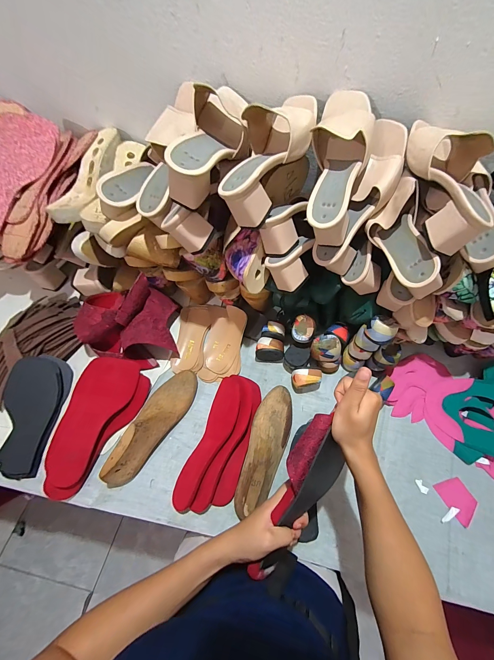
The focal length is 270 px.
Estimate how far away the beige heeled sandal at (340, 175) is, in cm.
41.8
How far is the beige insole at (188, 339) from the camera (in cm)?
61.9
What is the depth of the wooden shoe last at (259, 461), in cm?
50.5
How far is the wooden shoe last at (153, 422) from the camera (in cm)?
51.4
